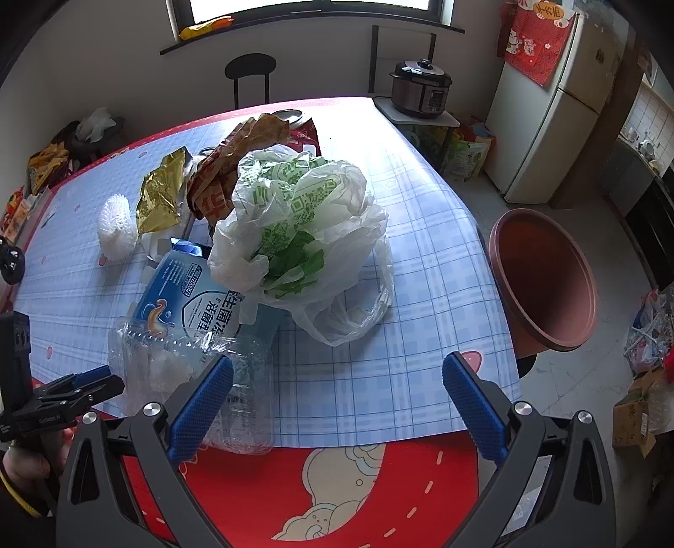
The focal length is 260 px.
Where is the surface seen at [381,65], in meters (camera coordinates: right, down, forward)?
(0.249, -1.157, 1.023)

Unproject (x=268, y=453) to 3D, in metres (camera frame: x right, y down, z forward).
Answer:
(-0.061, 0.156, 0.191)

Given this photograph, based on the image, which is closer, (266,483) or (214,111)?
(266,483)

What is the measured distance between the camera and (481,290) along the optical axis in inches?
8.76

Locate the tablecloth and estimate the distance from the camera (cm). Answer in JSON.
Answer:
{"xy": [421, 253], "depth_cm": 26.8}

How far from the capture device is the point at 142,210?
0.284 m

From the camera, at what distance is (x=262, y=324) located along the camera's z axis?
21.2cm

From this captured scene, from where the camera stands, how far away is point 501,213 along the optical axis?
1294mm

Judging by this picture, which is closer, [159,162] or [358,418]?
[358,418]

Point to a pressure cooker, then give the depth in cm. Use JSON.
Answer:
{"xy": [421, 89], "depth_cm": 85.7}

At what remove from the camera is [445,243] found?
260 millimetres

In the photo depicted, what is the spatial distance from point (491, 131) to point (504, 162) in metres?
0.227

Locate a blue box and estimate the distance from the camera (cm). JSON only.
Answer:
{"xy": [190, 295], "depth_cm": 22.0}

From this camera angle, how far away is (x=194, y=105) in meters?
0.983

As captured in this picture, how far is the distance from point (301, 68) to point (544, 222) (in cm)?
128.0

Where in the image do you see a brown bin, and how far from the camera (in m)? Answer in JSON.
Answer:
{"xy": [544, 283], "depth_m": 0.420}

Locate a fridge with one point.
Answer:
(552, 114)

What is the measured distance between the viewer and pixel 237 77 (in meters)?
0.833

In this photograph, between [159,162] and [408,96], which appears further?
[408,96]

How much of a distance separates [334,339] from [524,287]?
1.608ft

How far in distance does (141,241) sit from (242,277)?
239 millimetres

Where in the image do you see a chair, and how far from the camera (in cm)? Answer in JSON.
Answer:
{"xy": [250, 65], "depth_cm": 78.0}

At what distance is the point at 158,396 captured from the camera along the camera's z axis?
18.0 cm
